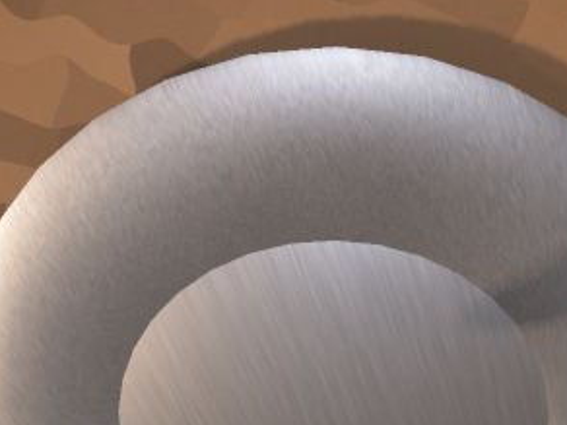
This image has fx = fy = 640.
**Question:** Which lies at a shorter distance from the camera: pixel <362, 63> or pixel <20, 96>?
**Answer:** Pixel <362, 63>

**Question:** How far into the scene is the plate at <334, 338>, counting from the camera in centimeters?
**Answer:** 16.9 cm

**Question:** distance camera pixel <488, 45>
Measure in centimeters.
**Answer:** 15.0 cm

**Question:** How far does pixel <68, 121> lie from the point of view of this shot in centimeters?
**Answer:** 16.4 cm

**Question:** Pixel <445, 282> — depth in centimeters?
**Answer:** 16.2 cm

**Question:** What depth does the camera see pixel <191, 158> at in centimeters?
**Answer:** 15.2 cm

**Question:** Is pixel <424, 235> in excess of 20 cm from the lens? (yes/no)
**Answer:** No

